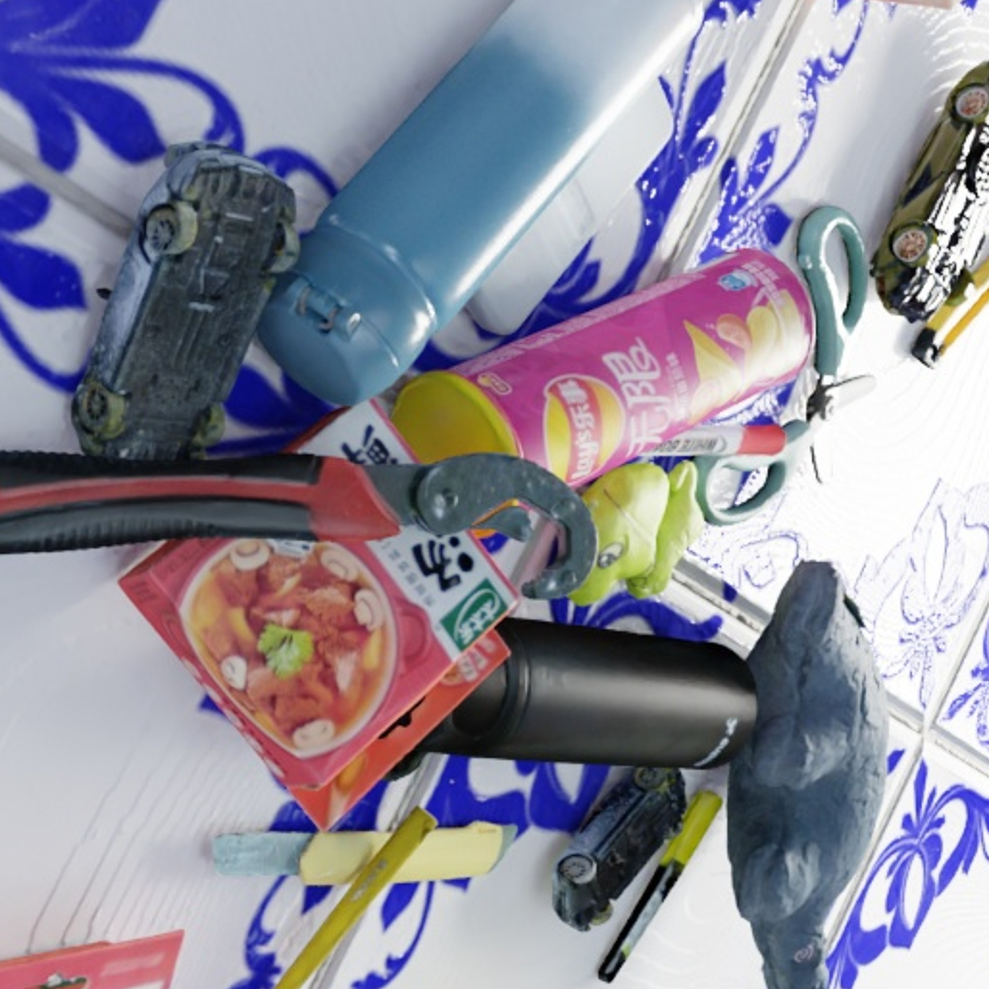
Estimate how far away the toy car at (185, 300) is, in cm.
61.2
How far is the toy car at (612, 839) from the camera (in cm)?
94.2
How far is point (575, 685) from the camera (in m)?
0.805
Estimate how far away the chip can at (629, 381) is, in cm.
78.4
